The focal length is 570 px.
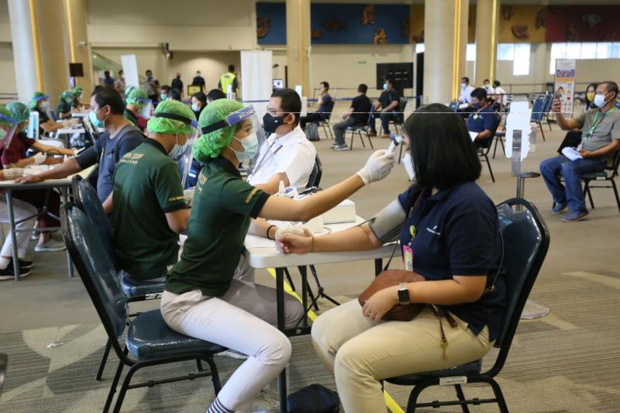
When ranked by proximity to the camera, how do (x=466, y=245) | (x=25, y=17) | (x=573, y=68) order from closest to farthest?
(x=466, y=245), (x=25, y=17), (x=573, y=68)

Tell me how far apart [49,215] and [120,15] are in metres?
20.1

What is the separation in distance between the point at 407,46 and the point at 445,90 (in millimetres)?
15242

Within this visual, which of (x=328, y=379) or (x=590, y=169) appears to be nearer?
(x=328, y=379)

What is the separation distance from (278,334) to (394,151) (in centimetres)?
76

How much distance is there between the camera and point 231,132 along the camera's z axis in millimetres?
2123

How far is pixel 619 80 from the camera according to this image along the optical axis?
27047mm

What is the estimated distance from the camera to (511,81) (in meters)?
26.6

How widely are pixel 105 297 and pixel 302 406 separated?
0.85 meters

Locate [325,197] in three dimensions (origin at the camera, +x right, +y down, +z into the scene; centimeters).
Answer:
(5, -3, 202)

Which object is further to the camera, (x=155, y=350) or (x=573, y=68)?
(x=573, y=68)

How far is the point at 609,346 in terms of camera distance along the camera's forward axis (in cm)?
292

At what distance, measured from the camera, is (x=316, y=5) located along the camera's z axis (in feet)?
81.5

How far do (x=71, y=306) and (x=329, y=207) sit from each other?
7.92 feet

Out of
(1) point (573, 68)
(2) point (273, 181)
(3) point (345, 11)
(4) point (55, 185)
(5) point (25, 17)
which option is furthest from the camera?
(3) point (345, 11)

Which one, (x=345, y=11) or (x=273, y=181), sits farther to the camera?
(x=345, y=11)

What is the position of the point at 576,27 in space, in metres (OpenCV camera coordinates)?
(12.44, -8.34, 26.44)

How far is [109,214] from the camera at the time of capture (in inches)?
126

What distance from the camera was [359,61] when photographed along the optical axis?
25.8 metres

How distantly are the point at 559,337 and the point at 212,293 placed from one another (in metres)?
1.99

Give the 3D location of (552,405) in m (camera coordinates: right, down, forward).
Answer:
(1.02, 0.84, 2.39)

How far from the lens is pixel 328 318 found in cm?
202

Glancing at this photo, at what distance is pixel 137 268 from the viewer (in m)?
2.58
